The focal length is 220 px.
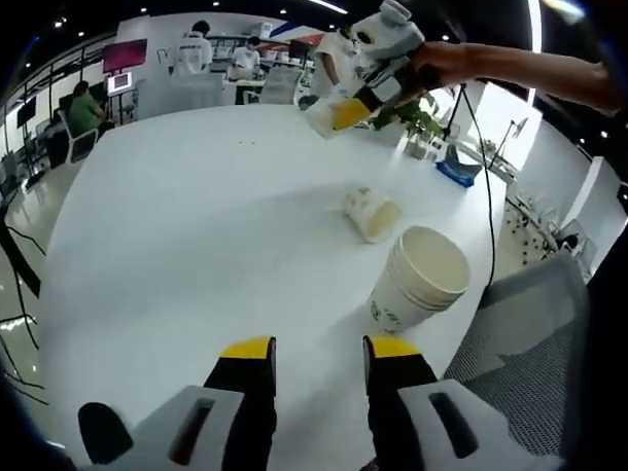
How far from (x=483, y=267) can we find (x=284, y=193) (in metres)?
0.410

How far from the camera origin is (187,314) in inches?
7.17

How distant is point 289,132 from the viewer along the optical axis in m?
0.653

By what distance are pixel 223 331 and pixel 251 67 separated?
4011mm

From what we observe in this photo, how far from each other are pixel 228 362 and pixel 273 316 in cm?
13.0

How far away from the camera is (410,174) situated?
0.591m

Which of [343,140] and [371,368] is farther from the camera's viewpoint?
[343,140]

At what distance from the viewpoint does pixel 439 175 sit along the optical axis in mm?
684

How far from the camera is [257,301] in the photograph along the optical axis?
8.39 inches

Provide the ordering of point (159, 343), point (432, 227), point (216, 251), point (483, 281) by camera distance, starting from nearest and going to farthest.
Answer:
1. point (159, 343)
2. point (216, 251)
3. point (483, 281)
4. point (432, 227)

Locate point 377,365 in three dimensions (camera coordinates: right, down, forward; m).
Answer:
(0.028, 0.058, 0.081)

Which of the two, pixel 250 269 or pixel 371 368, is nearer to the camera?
pixel 371 368

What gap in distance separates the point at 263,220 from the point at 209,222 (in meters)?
0.078

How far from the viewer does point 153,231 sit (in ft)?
0.807

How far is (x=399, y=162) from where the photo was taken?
656mm

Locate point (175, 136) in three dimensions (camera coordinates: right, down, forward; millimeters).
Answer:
(-418, -298, 509)

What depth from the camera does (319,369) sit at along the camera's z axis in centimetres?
17.2

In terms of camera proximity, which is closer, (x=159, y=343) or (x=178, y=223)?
(x=159, y=343)

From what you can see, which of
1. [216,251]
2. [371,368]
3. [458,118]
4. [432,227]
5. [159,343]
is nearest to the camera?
[371,368]

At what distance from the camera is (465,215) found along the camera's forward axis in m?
0.485

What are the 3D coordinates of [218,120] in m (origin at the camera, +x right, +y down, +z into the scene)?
(-0.352, -0.422, 0.668)

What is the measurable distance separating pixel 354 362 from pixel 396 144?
2.877 ft

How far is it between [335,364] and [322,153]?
502mm
